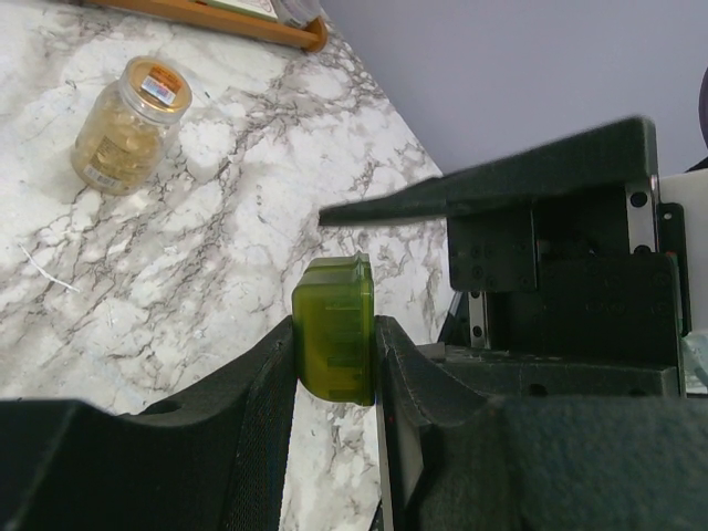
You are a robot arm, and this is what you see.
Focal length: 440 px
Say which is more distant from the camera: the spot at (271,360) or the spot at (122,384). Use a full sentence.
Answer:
Comparing how far the spot at (271,360) and the spot at (122,384) are from the camera, the farther is the spot at (122,384).
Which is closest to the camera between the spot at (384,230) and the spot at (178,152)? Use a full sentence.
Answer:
Between the spot at (384,230) and the spot at (178,152), the lens is nearest to the spot at (178,152).
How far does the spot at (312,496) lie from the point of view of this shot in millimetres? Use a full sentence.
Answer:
Measured from the camera, the spot at (312,496) is 334 mm away.
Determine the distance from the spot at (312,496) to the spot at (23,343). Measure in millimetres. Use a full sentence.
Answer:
The segment joining the spot at (312,496) and the spot at (23,343) has a length of 223 mm.
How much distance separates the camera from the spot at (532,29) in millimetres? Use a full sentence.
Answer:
The range from the camera to the spot at (532,29) is 605 mm.
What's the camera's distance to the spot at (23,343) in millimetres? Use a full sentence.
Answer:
Looking through the camera, the spot at (23,343) is about 242 mm away.
